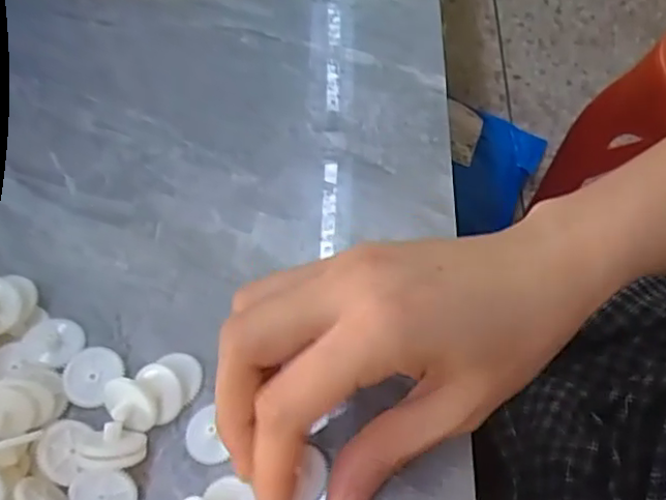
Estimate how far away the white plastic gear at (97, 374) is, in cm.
24.5
